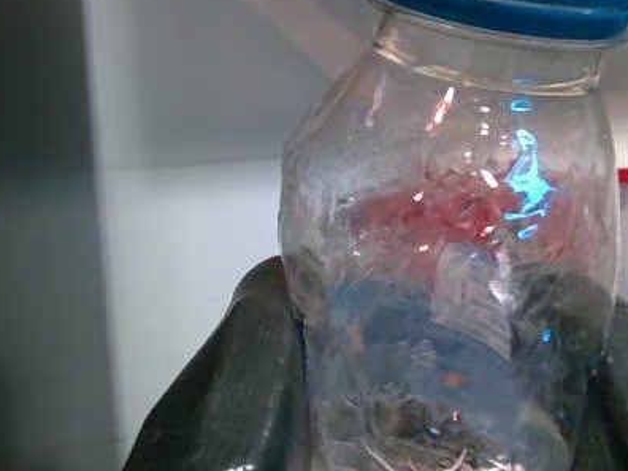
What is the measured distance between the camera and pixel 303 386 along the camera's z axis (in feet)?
0.234

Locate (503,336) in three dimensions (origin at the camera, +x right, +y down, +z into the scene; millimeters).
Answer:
(20, 11, 67)

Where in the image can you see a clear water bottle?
(463, 295)

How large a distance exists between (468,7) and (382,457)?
51 mm

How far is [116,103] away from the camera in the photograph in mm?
626

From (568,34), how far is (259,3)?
0.619 meters

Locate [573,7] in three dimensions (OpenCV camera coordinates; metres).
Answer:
(0.025, -0.022, 0.059)

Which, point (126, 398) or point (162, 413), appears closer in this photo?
point (162, 413)

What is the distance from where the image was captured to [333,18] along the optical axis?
2.130 feet

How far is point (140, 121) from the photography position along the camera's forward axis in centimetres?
62.9

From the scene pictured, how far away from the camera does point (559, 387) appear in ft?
0.223

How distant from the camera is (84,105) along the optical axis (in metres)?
0.621

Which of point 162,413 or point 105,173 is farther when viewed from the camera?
point 105,173

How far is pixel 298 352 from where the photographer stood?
73 mm

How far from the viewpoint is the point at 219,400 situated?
0.213 feet

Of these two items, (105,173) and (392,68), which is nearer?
(392,68)

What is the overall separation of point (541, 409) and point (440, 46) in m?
0.040
